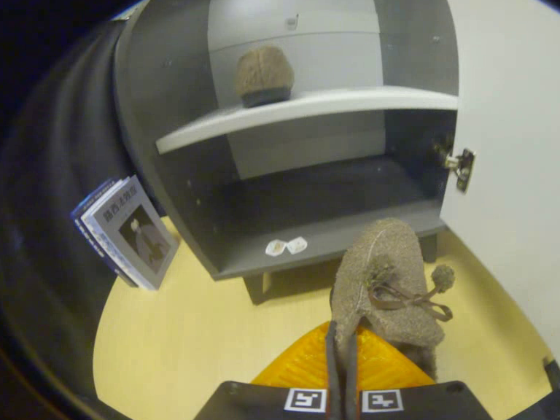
Determine whether the spot at pixel (303,370) is positioned farther from the camera than the spot at pixel (192,151).
A) No B) Yes
A)
how much further is the spot at pixel (245,318) than the spot at pixel (383,354) from the cam
A) 16 inches B) 11 inches
B)
Is the spot at pixel (272,205) set back farther from the camera than the spot at pixel (510,111)?
A) No B) Yes
B)
Distance of the spot at pixel (157,321) from the lens?
A) 16 inches B) 11 inches
A)
Find the real distance, not the image one, between the spot at pixel (272,205) and the spot at pixel (303,370).
A) 14 inches B) 4 inches C) 7 inches
A)
